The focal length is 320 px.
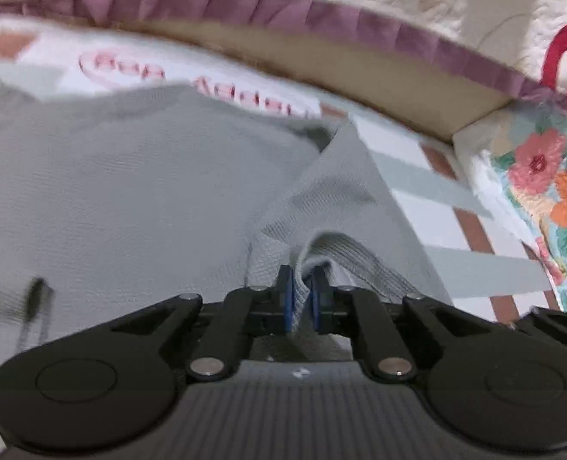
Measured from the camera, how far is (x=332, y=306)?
0.326 feet

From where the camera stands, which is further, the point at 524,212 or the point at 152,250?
the point at 524,212

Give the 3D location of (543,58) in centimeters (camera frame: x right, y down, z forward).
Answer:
(41.5, -26.3, 32.8)

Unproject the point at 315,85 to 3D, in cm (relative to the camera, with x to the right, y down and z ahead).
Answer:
(4.2, -19.8, 40.7)

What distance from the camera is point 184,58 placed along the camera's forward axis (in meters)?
0.318

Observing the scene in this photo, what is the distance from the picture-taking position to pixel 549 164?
0.481 m

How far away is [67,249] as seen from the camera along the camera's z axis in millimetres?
153

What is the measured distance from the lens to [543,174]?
0.497 meters

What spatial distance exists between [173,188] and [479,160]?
539mm

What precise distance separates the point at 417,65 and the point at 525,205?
0.381m

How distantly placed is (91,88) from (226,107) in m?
0.133

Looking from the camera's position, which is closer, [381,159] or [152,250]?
[152,250]

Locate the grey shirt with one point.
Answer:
[124, 192]

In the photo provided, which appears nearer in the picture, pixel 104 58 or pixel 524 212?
pixel 104 58

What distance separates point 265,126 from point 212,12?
171mm

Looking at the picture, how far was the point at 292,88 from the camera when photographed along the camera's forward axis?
1.233ft

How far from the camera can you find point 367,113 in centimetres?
42.7

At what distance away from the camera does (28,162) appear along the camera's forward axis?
162 mm
